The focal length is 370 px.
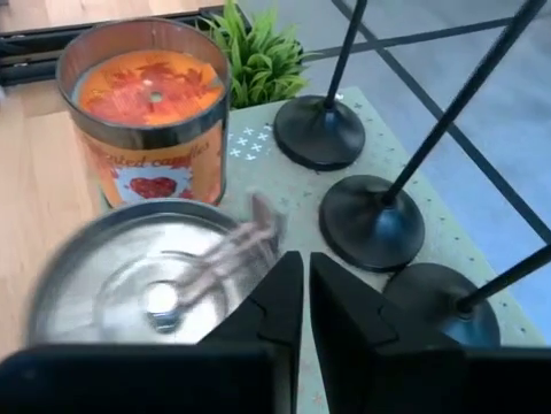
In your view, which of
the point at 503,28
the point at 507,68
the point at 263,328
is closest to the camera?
the point at 263,328

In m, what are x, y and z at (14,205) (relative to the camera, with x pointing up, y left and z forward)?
(0.002, 0.256, 0.362)

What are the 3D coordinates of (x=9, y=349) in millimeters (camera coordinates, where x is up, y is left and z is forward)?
(-114, 214, 297)

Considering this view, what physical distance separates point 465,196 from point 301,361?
1.575m

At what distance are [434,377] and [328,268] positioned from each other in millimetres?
51

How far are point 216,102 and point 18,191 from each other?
0.307 meters

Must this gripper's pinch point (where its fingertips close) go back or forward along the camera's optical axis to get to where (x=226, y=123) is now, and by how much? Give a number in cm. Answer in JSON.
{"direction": "forward", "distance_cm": 8.2}

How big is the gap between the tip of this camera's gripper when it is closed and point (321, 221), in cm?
13.4

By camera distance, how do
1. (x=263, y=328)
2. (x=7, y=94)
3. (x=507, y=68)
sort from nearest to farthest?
1. (x=263, y=328)
2. (x=7, y=94)
3. (x=507, y=68)

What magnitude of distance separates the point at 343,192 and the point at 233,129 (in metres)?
0.093

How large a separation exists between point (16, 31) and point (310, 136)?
44.0 cm

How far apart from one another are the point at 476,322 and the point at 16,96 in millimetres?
514

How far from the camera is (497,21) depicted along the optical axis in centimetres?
238.9

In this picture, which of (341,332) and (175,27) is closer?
(341,332)

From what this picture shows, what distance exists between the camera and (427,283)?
217 millimetres

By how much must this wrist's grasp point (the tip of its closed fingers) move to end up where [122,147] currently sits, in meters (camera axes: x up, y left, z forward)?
(0.044, 0.077, 0.053)

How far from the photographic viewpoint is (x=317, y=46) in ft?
6.458

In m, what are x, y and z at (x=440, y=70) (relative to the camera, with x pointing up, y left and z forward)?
(0.734, -0.889, 2.008)

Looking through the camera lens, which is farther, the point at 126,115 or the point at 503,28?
the point at 503,28

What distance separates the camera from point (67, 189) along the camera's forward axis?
38.0cm

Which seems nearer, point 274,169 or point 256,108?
point 274,169

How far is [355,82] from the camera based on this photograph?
185.0 cm

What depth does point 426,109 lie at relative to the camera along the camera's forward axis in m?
1.814

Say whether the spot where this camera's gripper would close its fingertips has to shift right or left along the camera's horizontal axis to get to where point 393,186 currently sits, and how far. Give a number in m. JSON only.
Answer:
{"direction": "right", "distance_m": 0.059}

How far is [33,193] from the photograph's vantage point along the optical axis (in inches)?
14.64

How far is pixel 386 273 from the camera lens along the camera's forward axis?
0.755 feet

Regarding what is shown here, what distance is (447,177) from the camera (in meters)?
1.600
